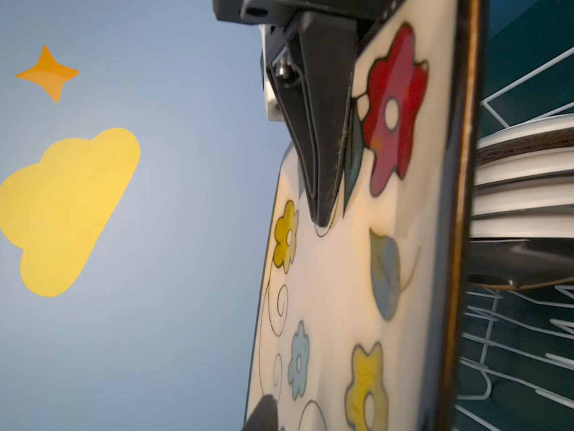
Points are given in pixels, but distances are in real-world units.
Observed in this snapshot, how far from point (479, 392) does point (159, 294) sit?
1.521 ft

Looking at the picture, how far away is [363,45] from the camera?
105 millimetres

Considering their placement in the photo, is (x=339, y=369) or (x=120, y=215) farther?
(x=120, y=215)

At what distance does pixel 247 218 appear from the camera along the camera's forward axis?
21.90 inches

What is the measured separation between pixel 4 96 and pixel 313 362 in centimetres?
59.7

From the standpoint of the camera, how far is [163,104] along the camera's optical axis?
55.2cm

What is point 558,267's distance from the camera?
5.16 inches

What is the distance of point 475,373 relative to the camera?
0.326 metres

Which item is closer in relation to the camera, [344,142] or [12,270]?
[344,142]

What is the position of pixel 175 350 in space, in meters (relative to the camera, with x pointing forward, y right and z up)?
(0.499, -0.170, -0.198)

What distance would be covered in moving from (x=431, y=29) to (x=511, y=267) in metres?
0.126

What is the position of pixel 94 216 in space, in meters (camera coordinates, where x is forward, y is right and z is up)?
(0.504, -0.281, -0.003)

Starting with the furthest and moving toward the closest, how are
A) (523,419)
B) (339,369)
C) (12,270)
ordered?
(12,270) → (523,419) → (339,369)

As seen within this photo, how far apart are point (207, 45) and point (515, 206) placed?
0.570 m

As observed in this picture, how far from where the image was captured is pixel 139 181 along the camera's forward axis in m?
0.525

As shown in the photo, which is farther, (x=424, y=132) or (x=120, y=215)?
(x=120, y=215)

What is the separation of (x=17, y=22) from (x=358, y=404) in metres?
0.674

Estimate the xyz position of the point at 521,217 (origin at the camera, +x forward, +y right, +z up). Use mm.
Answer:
(167, 143, -1)

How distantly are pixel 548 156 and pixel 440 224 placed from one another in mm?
177

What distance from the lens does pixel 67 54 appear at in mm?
531

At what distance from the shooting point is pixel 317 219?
0.435ft

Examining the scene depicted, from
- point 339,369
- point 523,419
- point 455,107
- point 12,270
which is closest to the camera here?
point 455,107

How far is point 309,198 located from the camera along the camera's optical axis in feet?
0.457
